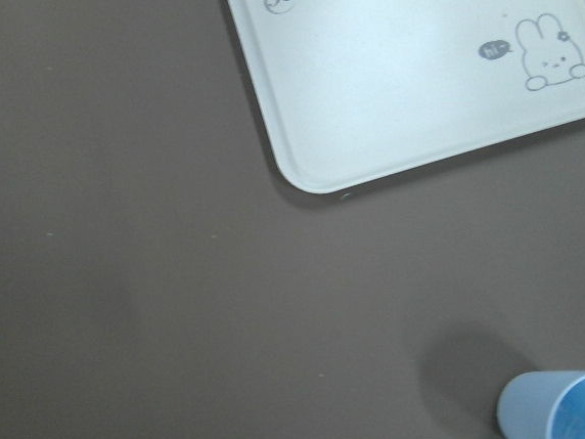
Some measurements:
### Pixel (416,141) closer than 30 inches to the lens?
yes

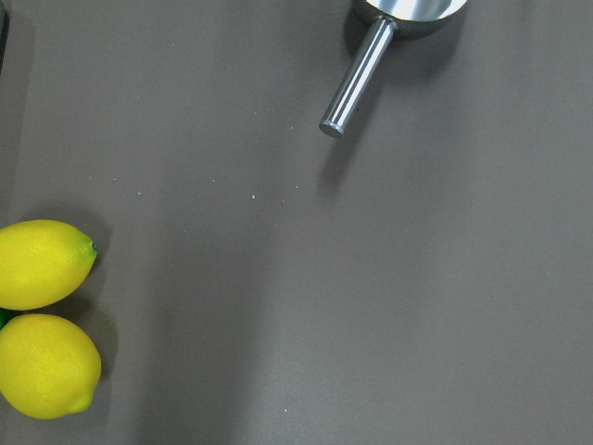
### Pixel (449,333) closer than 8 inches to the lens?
no

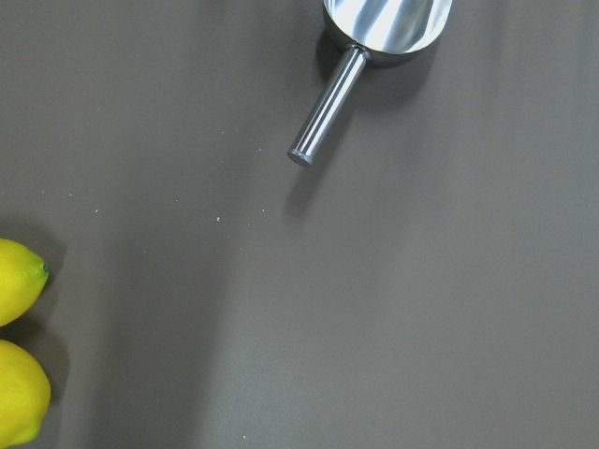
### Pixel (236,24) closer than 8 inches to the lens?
no

